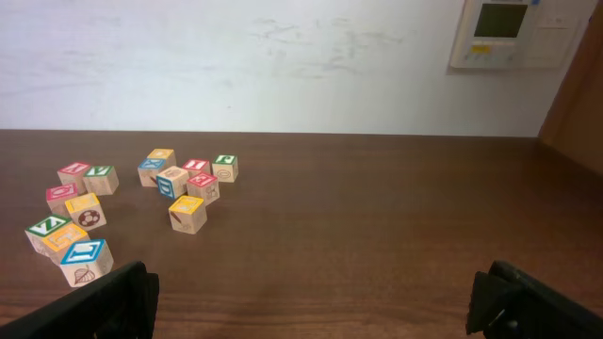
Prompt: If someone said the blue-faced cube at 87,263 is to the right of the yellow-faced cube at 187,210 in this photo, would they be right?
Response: no

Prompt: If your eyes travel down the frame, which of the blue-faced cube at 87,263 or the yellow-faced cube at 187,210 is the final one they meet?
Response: the blue-faced cube

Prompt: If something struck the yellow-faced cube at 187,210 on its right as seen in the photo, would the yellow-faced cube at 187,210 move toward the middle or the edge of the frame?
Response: the edge

